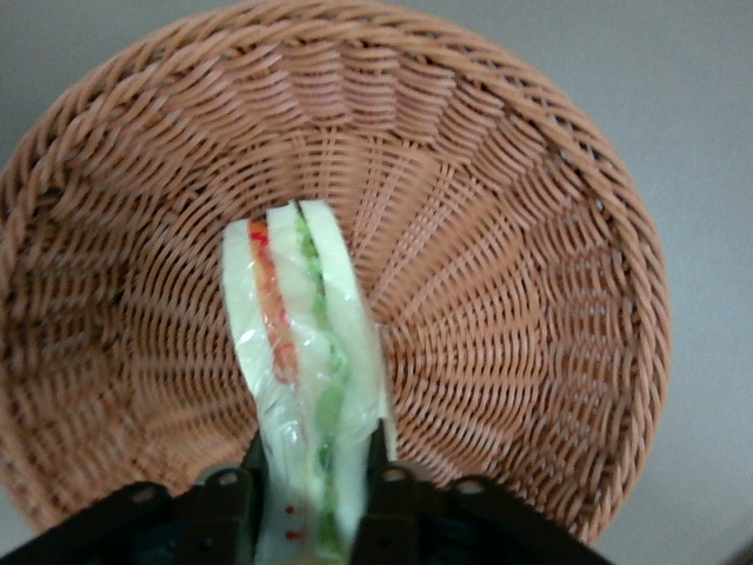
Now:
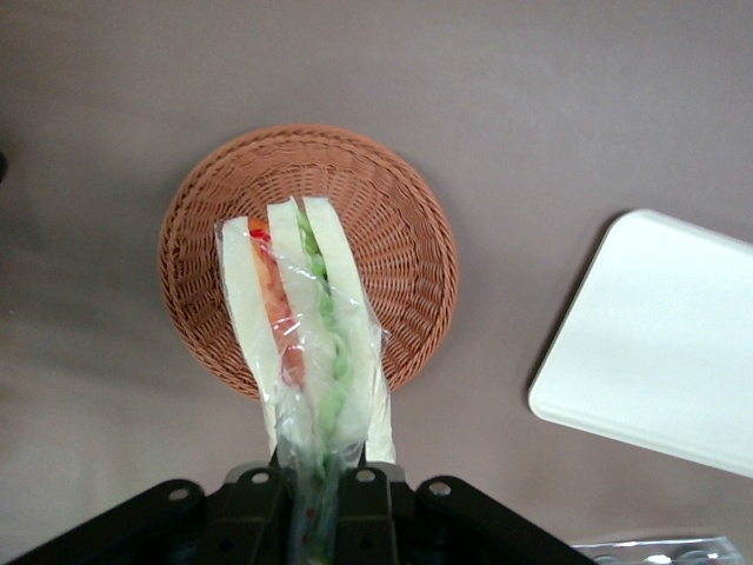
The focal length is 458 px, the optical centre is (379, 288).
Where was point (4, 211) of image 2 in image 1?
out of view
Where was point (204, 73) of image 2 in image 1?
out of view
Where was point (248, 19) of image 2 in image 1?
out of view
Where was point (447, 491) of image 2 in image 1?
on the gripper
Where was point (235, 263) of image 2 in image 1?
moved
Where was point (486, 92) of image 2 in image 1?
out of view
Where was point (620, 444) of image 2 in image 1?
out of view
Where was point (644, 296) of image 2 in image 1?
out of view
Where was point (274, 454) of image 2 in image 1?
on the gripper
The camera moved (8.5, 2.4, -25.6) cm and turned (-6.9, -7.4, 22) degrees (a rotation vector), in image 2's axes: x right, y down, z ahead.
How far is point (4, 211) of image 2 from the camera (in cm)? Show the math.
Match in image 1: out of view, so can't triangulate
Depth by eye ≈ 47.9 cm
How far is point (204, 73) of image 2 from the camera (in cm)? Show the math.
Match in image 1: out of view, so can't triangulate
Depth by eye ≈ 43.8 cm
